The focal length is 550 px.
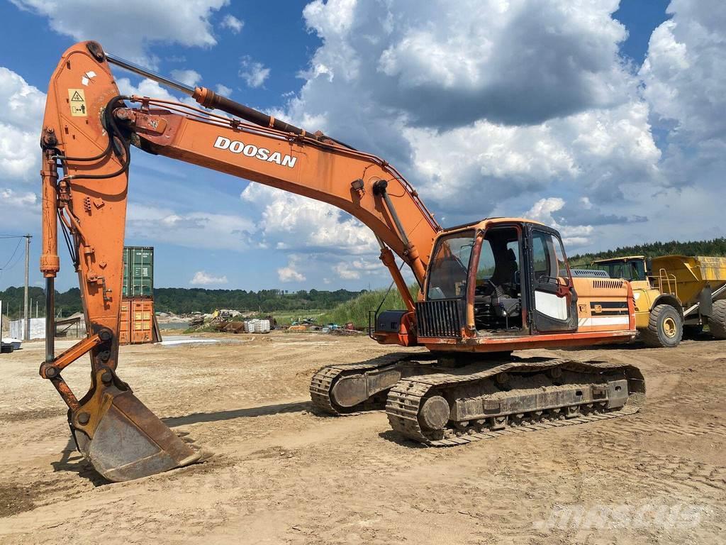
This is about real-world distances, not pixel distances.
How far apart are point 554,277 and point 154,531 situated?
5.84 m

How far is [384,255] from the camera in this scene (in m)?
8.60

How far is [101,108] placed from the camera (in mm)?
6352

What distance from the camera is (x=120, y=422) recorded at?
18.5 ft

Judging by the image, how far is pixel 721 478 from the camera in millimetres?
5340

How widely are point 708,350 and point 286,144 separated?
48.9 feet

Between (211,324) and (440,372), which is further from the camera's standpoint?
(211,324)

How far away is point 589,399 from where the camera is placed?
817cm

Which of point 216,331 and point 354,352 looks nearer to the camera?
point 354,352

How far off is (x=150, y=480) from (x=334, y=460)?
6.23 feet

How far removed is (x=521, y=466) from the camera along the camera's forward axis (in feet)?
19.0

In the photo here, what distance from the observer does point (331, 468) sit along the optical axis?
5.81 metres

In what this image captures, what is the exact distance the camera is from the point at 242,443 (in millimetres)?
6996

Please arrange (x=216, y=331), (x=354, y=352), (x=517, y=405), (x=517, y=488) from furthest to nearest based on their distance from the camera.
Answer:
(x=216, y=331) > (x=354, y=352) > (x=517, y=405) > (x=517, y=488)

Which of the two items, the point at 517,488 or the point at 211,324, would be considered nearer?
the point at 517,488

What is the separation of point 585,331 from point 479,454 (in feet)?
9.22

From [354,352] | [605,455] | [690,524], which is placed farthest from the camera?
[354,352]

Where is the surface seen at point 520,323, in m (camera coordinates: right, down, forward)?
(2.11, 0.68, 7.39)

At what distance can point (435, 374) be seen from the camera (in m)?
7.61

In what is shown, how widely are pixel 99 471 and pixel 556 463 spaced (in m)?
4.68

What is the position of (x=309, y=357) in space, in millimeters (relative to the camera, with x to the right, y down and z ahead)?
(-1716, 2716, 17703)

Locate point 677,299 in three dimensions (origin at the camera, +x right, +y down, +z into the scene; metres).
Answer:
(10.01, 0.87, 17.58)

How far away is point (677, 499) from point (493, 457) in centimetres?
189
